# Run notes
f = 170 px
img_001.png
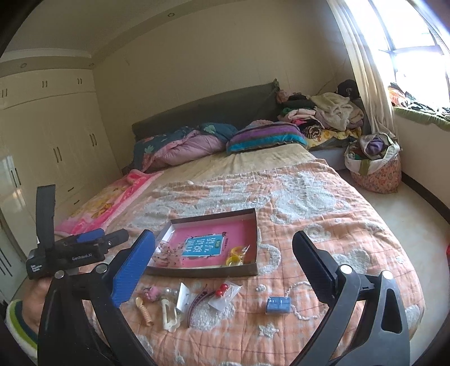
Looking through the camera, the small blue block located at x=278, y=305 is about 23.4 centimetres away.
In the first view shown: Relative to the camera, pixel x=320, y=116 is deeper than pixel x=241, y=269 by 110.6 centimetres.
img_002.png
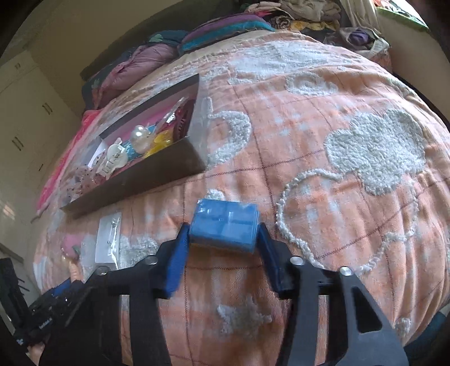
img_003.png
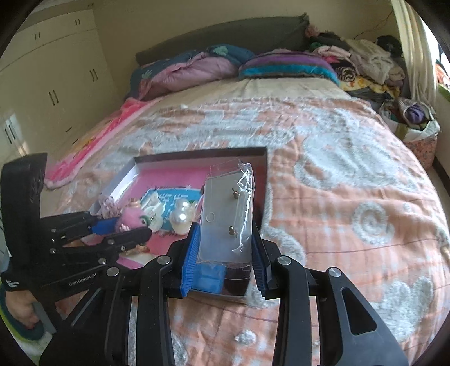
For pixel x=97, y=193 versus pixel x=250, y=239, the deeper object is pixel x=97, y=193.
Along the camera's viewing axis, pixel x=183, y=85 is 109.6 centimetres out.
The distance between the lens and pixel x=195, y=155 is 31.6 centimetres.
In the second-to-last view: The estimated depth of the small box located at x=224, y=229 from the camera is 10.4 centimetres.
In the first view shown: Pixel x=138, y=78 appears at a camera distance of 212.9 centimetres.
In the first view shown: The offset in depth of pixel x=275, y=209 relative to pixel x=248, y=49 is -128.5 centimetres.
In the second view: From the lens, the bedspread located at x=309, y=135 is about 14.2 centimetres away.
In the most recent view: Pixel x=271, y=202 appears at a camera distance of 22.9 centimetres.
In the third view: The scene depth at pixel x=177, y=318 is 14.2 centimetres.
